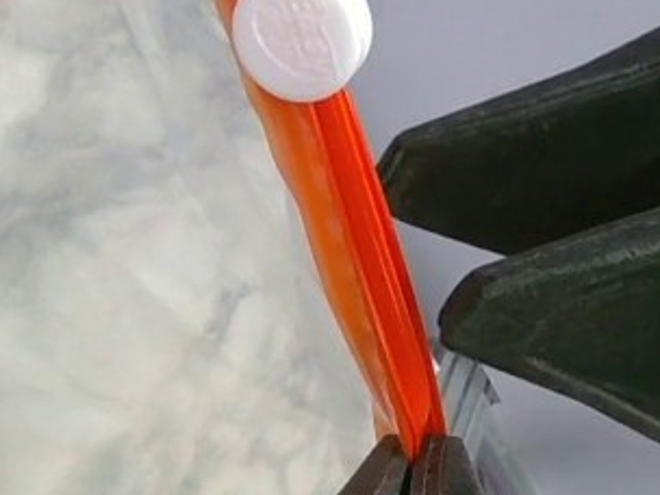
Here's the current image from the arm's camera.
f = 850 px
Query: How big is the depth gap between the spot at pixel (172, 398) and the white slider @ (302, 29), in cm?
Result: Looks like 39.1 centimetres.
Query: Given 20 centimetres, is the spot at pixel (137, 376) nearer the camera than that?
Result: No.
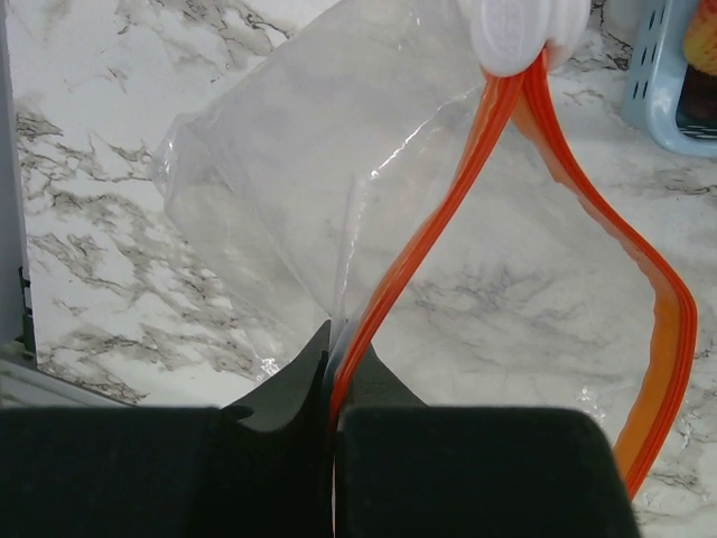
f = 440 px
Query: Given 20 centimetres, is the spot at pixel (397, 305) nearer the camera than that?
Result: No.
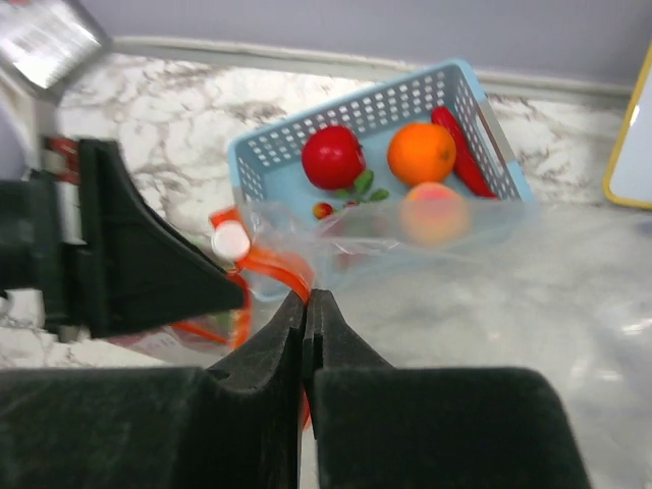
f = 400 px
Query: Given 84 centimetres, is the blue basket @ (357, 107) nearer the camera than that?
Result: Yes.
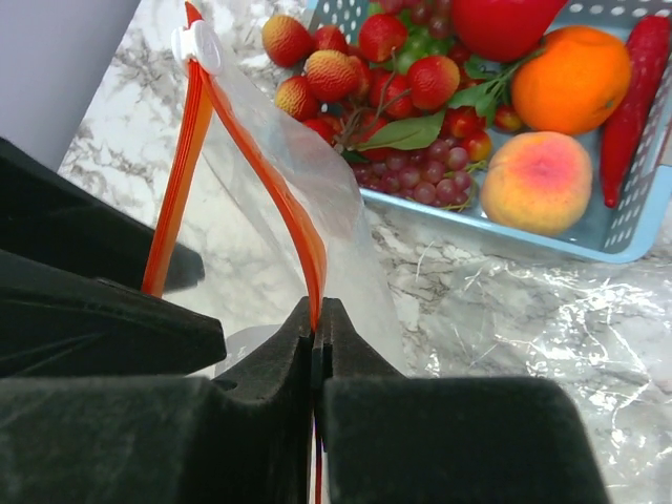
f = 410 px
Query: Given 60 centimetres, is the food @ (441, 116) nearer the camera than that?
Result: Yes.
